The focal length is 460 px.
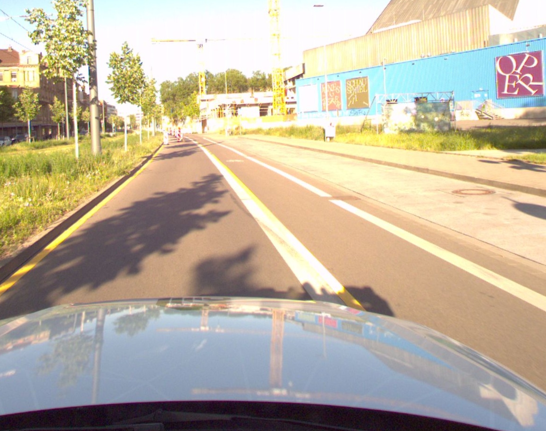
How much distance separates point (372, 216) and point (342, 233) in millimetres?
1334

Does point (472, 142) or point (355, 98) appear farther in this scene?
point (355, 98)

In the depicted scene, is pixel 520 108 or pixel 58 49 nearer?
pixel 58 49

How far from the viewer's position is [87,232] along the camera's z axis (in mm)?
6568

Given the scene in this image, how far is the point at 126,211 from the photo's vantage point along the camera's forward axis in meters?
8.03

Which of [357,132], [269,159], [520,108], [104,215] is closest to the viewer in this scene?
[104,215]

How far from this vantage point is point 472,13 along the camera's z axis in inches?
2847

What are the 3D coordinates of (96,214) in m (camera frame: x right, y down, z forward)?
(-3.14, 0.03, 7.74)

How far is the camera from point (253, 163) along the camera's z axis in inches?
719

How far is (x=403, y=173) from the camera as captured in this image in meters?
13.8

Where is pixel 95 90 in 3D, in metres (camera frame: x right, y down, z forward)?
(-6.56, -4.44, 15.46)

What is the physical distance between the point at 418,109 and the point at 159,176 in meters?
21.2

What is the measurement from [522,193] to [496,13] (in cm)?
7520

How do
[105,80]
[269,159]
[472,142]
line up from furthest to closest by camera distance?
[105,80]
[269,159]
[472,142]

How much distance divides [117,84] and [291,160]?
10.9 meters

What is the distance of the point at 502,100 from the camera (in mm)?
52040

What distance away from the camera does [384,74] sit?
62.9 metres

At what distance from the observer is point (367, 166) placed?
1576 cm

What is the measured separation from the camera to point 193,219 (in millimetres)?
7582

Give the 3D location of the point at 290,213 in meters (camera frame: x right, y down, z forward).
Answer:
(0.23, -0.06, 8.26)

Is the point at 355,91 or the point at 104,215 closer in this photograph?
the point at 104,215

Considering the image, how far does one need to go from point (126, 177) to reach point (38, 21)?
5235mm

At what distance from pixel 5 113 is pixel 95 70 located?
53769 mm
